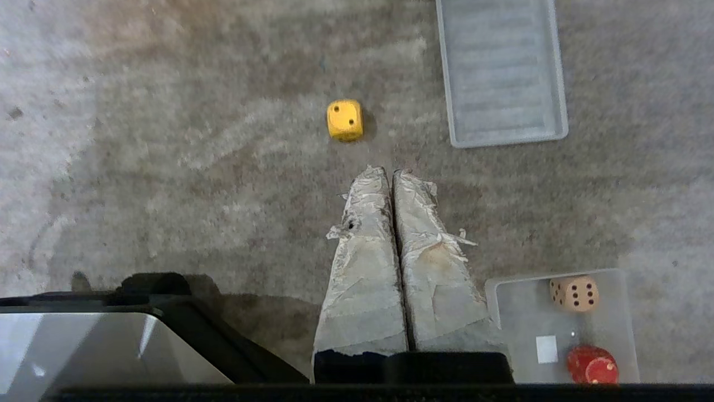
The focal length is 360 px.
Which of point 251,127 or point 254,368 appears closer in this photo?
point 254,368

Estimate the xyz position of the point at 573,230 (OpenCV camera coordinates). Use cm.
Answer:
(34.4, 4.3, 56.9)

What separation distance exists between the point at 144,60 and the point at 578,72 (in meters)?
0.737

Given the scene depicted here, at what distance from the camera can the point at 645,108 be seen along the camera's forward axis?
1.877 feet

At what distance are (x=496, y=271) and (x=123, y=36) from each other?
0.755 metres

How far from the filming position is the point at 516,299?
566 mm

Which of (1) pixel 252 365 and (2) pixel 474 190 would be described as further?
(2) pixel 474 190

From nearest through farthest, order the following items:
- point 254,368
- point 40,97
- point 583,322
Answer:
point 254,368 → point 583,322 → point 40,97

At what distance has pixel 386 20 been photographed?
600 mm

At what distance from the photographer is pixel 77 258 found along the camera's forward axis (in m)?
0.612

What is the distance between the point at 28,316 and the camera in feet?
1.131

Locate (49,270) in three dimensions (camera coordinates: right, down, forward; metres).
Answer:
(-0.535, 0.116, 0.614)

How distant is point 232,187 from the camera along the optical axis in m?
0.602

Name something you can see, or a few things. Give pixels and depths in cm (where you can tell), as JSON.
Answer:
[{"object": "red die", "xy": [592, 364], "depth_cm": 50.6}, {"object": "clear box", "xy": [518, 319]}, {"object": "flat ribbed clear lid", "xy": [500, 70]}, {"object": "beige die", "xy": [574, 293], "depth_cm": 51.5}]

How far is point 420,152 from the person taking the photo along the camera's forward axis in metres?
0.587

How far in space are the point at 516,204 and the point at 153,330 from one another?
52.2cm

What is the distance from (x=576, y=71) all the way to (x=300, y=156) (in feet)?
1.558

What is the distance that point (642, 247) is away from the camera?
56.2 cm
